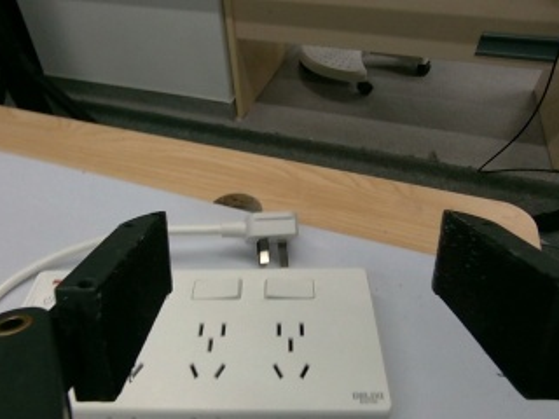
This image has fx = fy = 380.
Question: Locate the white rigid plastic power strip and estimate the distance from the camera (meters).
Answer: (268, 337), 0.210m

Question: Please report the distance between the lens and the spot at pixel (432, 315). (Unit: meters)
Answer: ~0.244m.

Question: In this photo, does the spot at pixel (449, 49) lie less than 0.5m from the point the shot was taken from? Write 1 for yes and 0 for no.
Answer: 0

